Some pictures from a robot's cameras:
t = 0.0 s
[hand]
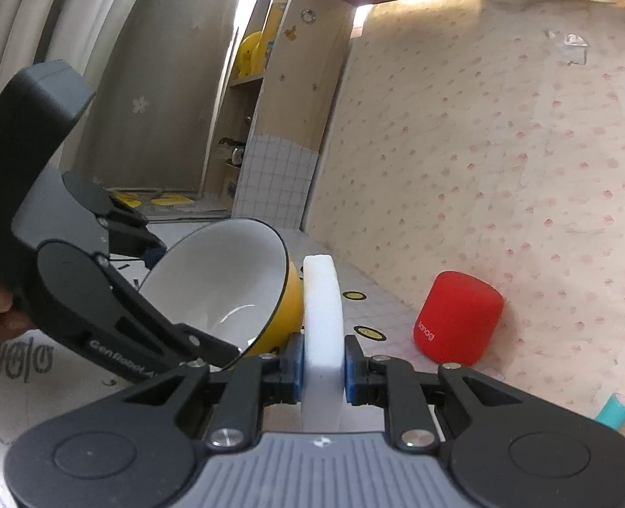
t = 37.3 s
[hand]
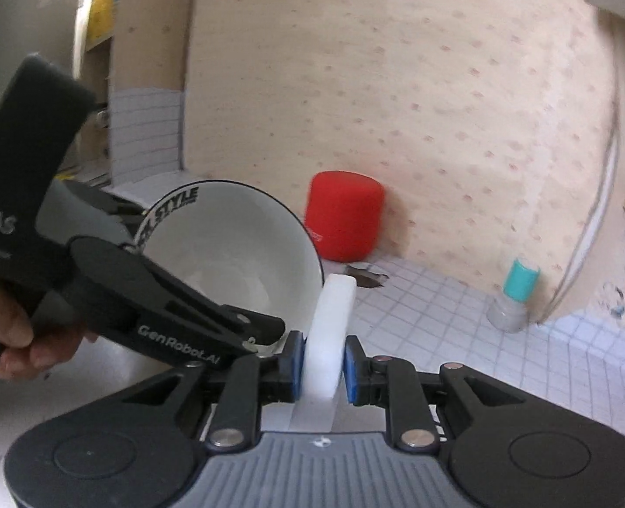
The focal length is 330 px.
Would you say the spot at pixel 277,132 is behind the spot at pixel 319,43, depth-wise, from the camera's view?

yes

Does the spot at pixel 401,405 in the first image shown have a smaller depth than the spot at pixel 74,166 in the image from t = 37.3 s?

yes

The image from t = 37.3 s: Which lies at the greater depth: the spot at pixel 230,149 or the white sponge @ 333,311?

the spot at pixel 230,149

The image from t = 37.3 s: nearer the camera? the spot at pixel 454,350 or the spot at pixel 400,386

the spot at pixel 400,386

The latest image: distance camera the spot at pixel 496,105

approx. 237 mm

